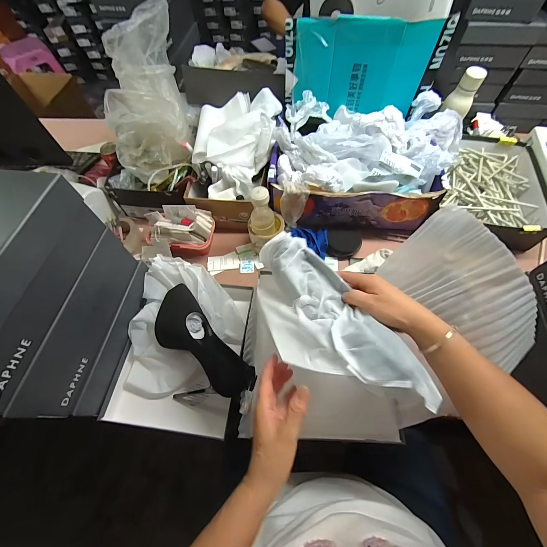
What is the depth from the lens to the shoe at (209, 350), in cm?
53.6
